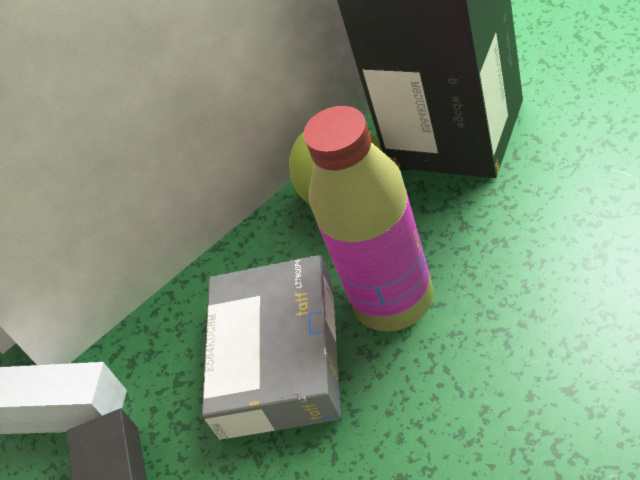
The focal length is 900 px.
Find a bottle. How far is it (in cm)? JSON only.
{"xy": [366, 222], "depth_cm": 44.1}
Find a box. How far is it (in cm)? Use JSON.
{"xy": [271, 349], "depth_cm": 49.0}
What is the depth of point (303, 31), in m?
0.55
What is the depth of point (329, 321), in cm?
50.8
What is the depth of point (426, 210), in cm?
56.2
